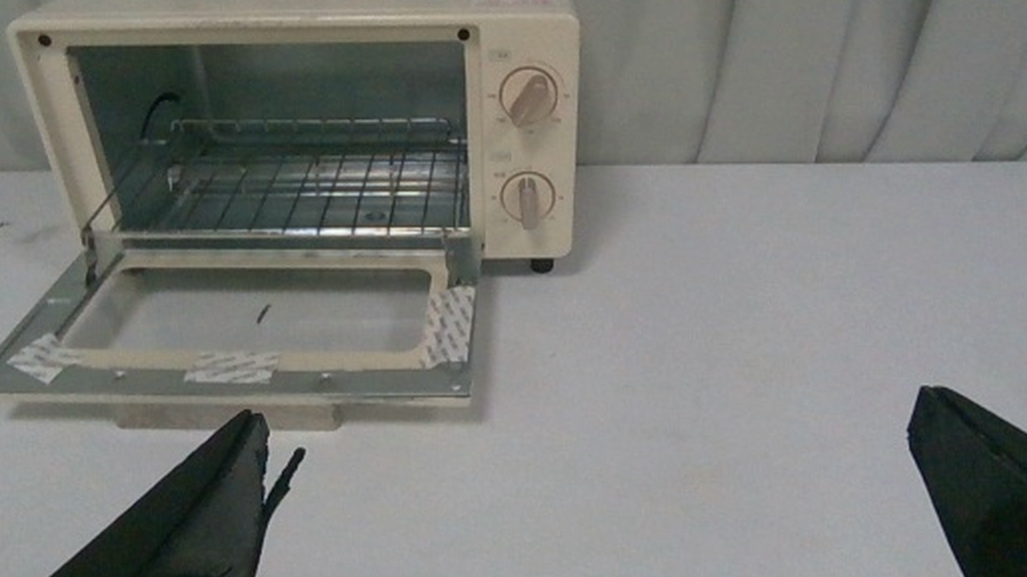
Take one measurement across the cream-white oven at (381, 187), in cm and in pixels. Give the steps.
Real span ≈ 34.6 cm
Edge pixels: (61, 184), (572, 190)
Span in the image = √((572 - 61)² + (190 - 184)²) = 511 px
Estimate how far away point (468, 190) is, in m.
0.558
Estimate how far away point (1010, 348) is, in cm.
52.9
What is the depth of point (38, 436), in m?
0.457
